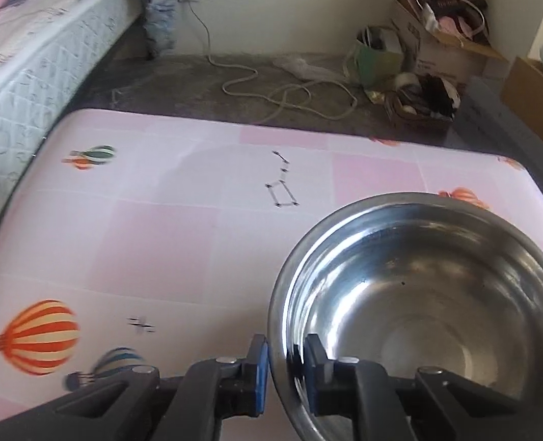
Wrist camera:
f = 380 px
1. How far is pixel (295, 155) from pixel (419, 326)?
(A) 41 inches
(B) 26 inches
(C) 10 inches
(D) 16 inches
C
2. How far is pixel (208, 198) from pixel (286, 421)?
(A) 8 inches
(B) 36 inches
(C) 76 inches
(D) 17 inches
A
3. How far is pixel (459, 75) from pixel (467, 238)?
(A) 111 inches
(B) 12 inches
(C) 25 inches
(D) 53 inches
D
